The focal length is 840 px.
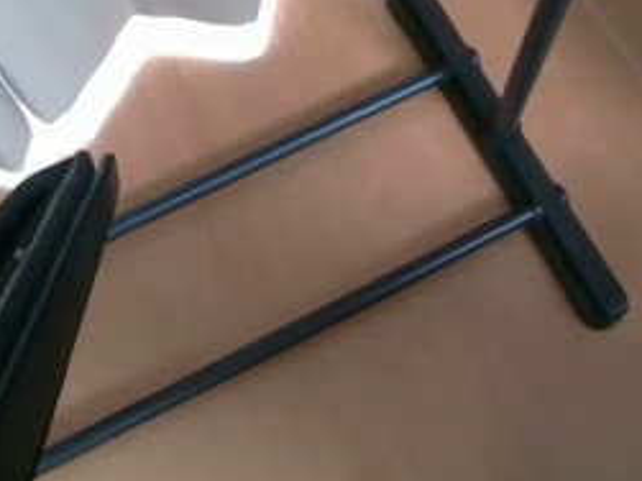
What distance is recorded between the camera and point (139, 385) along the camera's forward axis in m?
0.75

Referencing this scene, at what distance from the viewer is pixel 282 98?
2.751 feet

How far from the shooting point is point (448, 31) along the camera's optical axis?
82.0cm

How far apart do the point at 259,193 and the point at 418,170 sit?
15.3 cm

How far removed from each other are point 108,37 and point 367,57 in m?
0.25

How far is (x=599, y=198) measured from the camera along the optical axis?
0.79 meters

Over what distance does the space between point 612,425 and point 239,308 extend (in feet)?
1.13

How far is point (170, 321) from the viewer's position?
0.77 metres

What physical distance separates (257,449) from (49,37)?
39.4cm

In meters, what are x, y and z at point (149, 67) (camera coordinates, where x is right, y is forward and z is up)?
(-0.172, 0.853, 0.175)

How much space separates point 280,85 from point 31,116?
9.34 inches

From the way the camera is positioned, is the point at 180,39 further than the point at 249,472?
Yes

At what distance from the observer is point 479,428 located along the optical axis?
728mm

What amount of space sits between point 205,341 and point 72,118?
26.3 centimetres

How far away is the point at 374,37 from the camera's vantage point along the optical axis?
0.86m

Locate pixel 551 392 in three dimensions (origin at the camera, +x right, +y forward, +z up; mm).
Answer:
(202, 735, -132)

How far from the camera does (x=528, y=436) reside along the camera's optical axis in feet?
2.37

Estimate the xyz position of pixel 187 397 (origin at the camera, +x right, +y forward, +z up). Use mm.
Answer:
(-114, 740, -135)

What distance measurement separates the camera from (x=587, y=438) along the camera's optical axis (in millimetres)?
721
